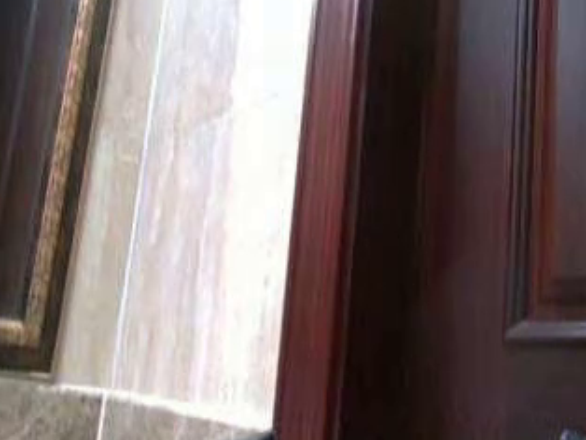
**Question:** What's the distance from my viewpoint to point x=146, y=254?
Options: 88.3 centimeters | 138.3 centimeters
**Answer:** 88.3 centimeters

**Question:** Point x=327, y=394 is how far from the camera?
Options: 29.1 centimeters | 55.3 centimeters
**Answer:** 55.3 centimeters

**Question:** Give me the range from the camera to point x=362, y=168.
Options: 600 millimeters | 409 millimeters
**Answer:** 600 millimeters

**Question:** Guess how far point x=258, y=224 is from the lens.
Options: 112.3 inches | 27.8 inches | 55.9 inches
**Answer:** 27.8 inches

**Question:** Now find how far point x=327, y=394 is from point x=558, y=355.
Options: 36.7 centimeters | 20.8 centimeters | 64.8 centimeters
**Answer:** 20.8 centimeters

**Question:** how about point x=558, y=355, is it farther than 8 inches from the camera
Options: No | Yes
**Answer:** Yes

